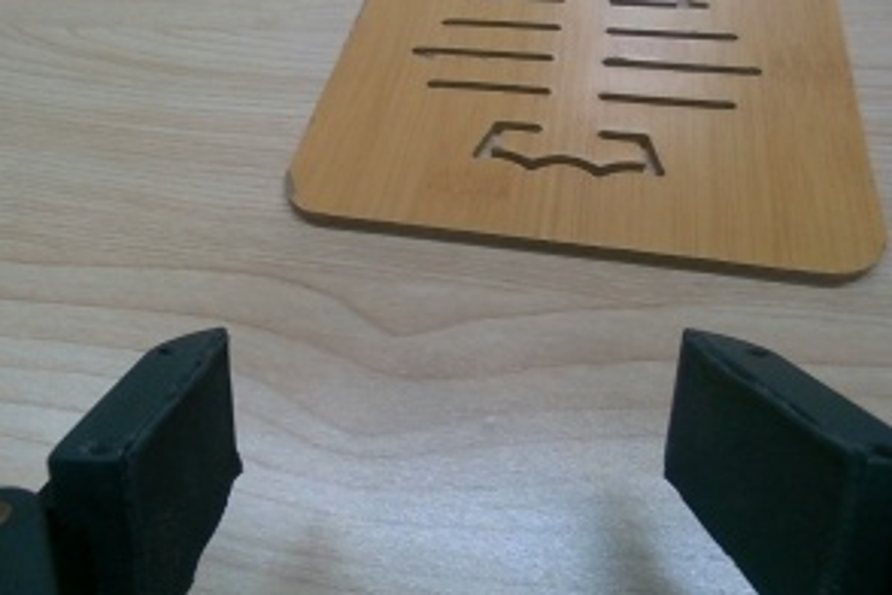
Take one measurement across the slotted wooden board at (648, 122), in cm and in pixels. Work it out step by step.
Actual span ≈ 14.2 cm
Endpoints: (310, 122), (860, 122)
Apparent span = 860 - 310 = 550 px
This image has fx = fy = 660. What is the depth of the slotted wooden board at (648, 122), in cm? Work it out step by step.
Distance from the camera = focal length × actual span / apparent span = 660 × 14.2 / 550 = 17.0 cm
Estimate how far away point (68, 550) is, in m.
0.066
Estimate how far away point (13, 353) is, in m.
0.154
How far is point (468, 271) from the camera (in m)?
0.154
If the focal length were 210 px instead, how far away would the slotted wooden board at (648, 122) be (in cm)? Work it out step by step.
Distance from the camera = focal length × actual span / apparent span = 210 × 14.2 / 550 = 5.4 cm
